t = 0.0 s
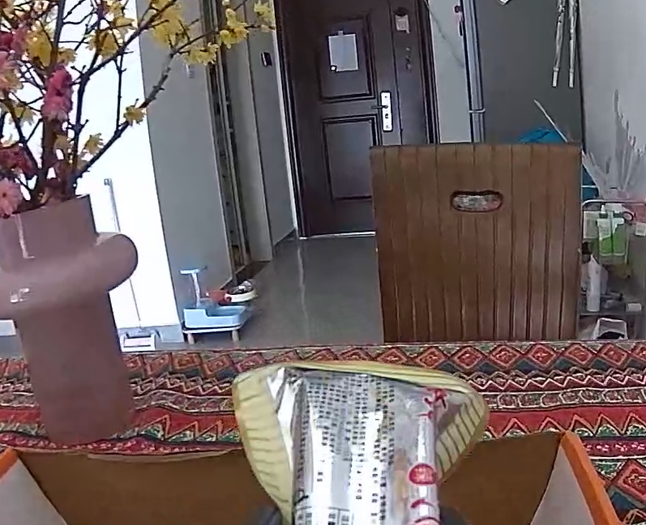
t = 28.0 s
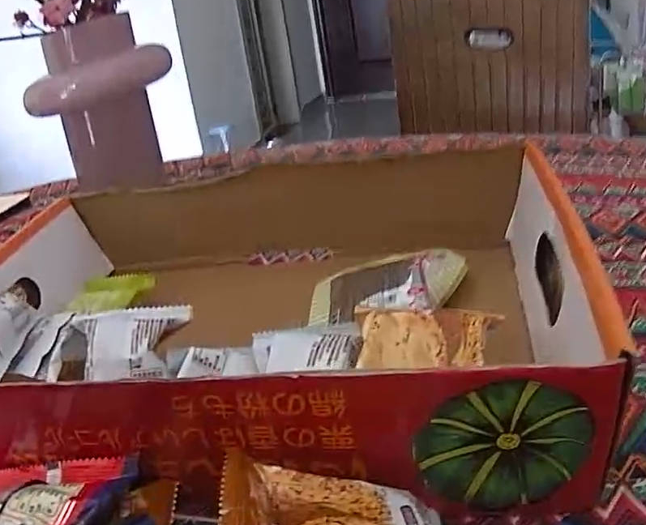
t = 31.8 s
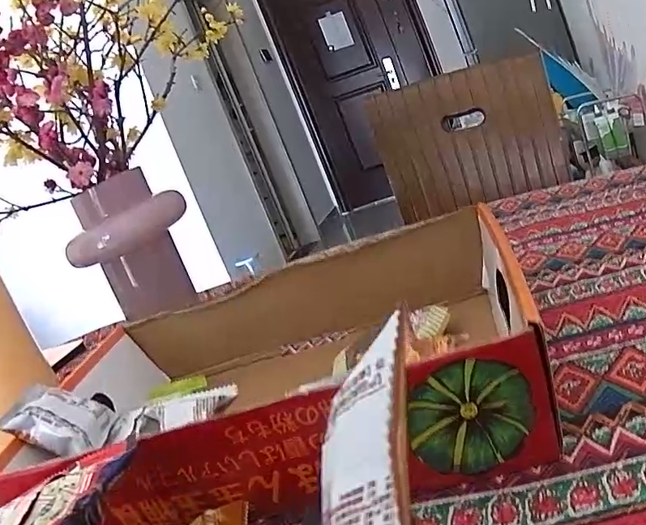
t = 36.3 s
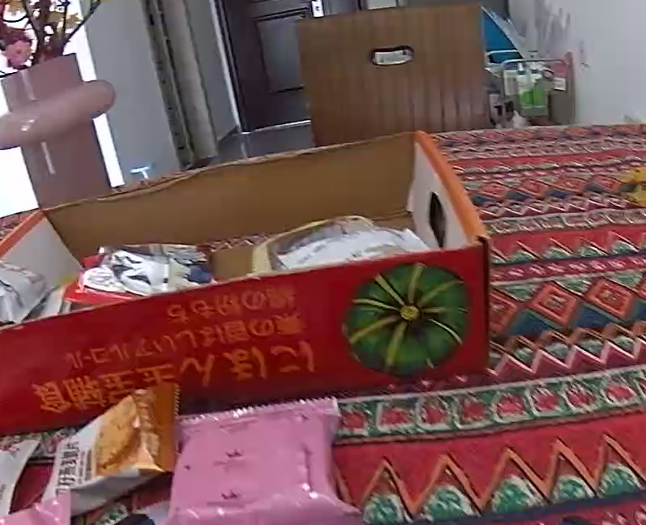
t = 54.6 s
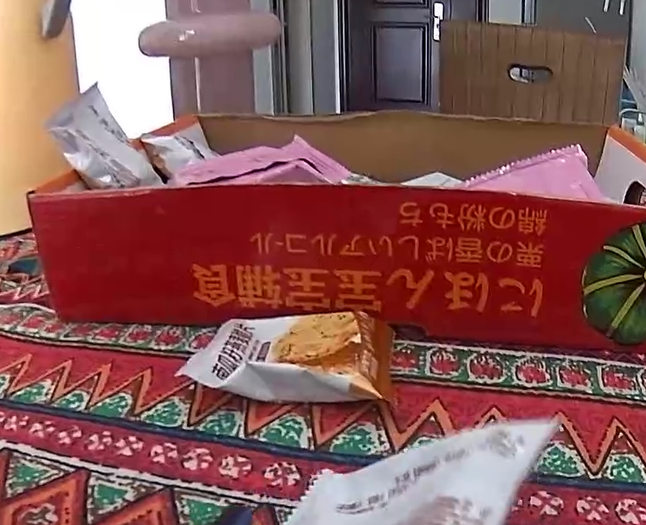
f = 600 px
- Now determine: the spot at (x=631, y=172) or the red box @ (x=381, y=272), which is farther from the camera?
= spot at (x=631, y=172)
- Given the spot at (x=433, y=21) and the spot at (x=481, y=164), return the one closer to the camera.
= spot at (x=481, y=164)
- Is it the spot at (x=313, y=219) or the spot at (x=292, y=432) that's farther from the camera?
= spot at (x=313, y=219)
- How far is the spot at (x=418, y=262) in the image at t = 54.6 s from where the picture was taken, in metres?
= 0.24
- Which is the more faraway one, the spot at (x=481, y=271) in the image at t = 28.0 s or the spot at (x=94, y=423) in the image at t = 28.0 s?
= spot at (x=481, y=271) in the image at t = 28.0 s
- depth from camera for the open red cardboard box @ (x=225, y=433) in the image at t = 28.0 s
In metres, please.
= 0.19
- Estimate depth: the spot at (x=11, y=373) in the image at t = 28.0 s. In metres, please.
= 0.26
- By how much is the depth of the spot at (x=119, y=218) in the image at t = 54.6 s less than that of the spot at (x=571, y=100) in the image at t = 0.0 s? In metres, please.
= 2.44
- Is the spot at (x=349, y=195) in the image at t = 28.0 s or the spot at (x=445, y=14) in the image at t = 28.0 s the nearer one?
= spot at (x=349, y=195) in the image at t = 28.0 s
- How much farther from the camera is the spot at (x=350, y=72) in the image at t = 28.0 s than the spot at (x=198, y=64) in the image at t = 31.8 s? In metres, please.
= 1.20
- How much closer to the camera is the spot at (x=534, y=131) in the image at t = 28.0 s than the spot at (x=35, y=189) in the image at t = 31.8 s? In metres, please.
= 1.99
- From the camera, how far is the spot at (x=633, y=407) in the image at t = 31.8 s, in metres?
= 0.26
